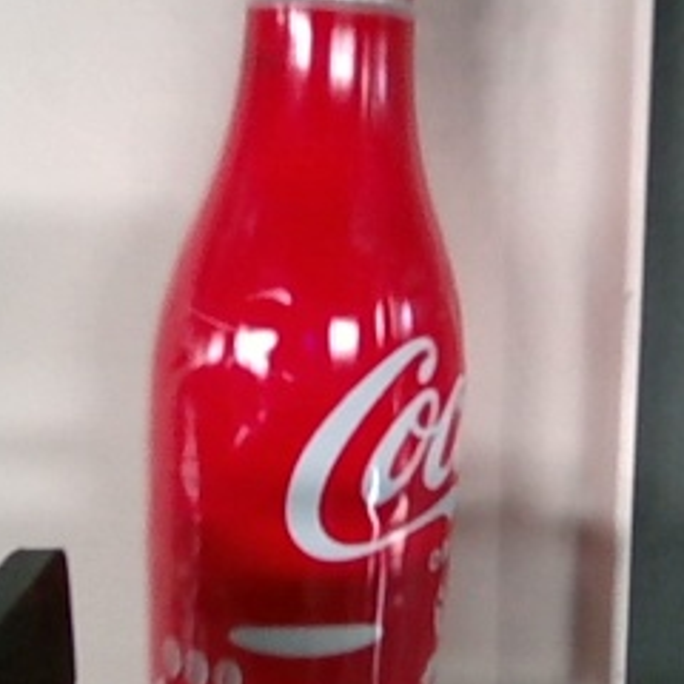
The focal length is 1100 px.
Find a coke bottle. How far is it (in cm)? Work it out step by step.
Position in the image: (309, 360)
Opposite edges: (156, 367), (460, 375)
Size in the image = sqrt((460 - 156)^2 + (375 - 367)^2) = 304 px
True size ≈ 5.0 cm
Distance from the camera = focal length * true size / size in the image = 1100 * 5.0 / 304 = 18.1 cm
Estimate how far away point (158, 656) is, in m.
0.18
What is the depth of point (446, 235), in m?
0.23
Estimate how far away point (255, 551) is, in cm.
16.6
